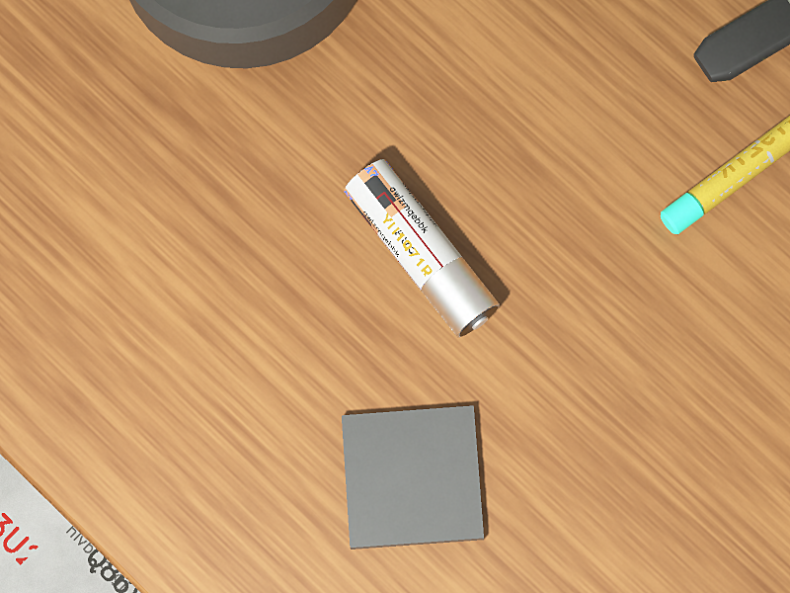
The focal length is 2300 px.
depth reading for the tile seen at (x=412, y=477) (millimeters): 777
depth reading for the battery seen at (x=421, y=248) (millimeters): 781
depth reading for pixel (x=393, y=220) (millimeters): 784
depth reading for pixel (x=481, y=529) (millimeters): 772
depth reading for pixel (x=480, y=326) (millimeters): 786
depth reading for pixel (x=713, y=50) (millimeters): 804
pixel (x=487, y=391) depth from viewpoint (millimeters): 788
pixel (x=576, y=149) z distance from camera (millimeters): 806
